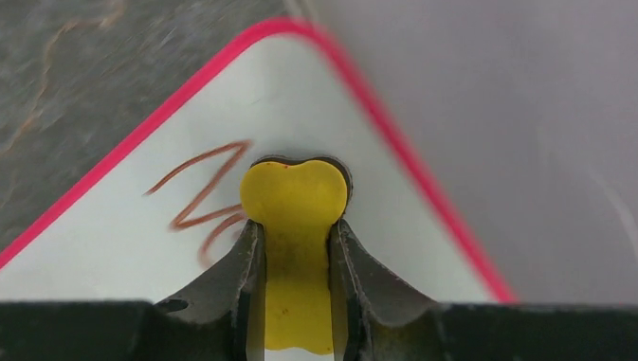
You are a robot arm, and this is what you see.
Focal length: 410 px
what is distance of point 155,11 to the camera
(Unit: inches) Reply in plain English.
Answer: Roughly 12.9 inches.
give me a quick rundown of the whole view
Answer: Two dark gripper fingers are on either side of a yellow object with a dark backing, over a white board with a pinkish-red border. There's a reddish-brown scribble on the board next to it. A dark grey veined surface shows at upper left, and a blurry plain grey area fills the right.
How long would a straight line from the yellow eraser at 295,194 to the whiteboard at 115,246 be (inches)? Reply in plain English.
Answer: About 3.7 inches, straight-line.
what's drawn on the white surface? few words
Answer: reddish-brown zigzag scribble
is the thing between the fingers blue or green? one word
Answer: Yellow
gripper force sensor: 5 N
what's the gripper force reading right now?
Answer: The gripper force sensor reads 5 N.
